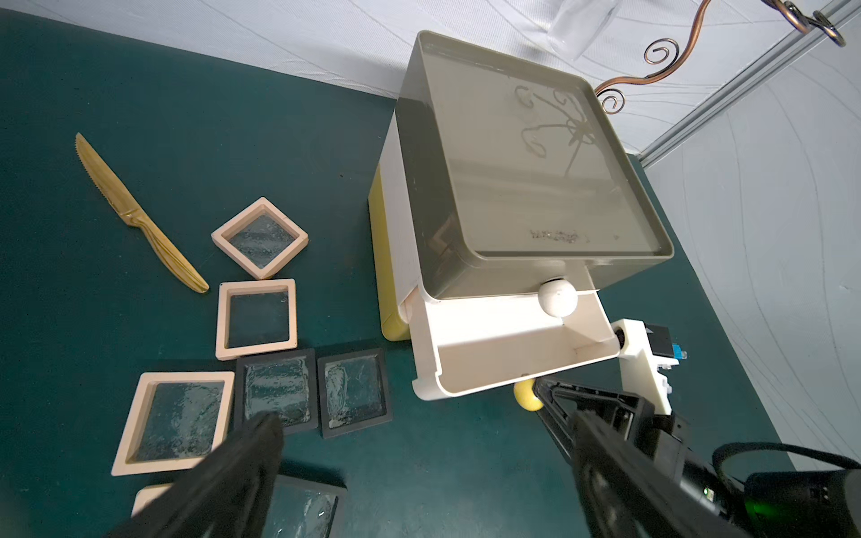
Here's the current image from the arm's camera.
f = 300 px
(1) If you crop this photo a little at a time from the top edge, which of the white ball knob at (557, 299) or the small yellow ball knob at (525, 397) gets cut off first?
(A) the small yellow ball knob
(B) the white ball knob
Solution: (B)
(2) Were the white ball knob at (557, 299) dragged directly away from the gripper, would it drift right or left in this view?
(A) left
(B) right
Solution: (B)
